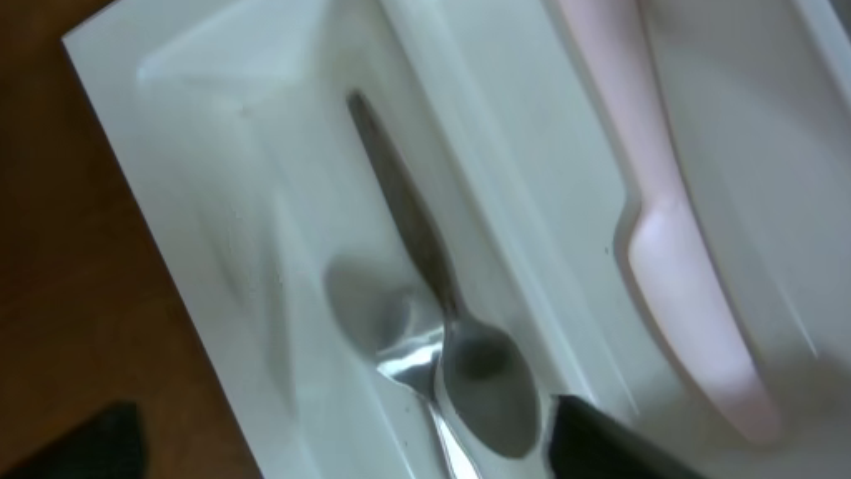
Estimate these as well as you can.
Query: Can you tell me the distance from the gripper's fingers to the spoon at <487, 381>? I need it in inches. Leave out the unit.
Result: 3.9
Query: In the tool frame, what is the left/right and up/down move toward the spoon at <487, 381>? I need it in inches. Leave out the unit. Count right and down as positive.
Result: [1.8, 2.0]
